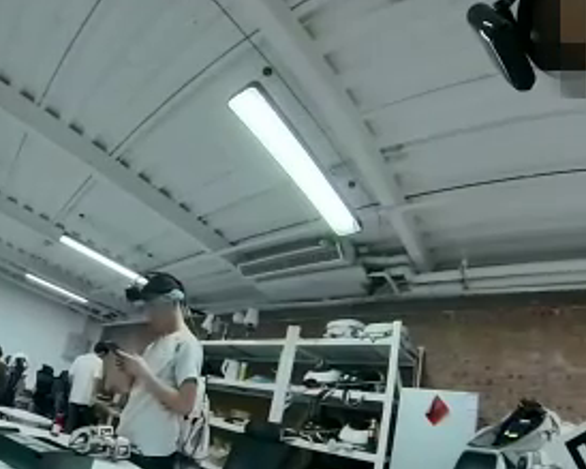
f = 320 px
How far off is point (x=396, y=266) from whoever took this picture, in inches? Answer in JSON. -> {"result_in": 126.0}
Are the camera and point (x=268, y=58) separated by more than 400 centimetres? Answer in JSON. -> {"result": false}
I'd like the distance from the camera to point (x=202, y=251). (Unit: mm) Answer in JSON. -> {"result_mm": 4336}
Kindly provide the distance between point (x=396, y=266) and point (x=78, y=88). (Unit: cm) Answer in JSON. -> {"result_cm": 321.7}
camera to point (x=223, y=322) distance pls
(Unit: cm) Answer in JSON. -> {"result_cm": 403.1}
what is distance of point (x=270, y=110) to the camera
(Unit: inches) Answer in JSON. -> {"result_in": 72.2}
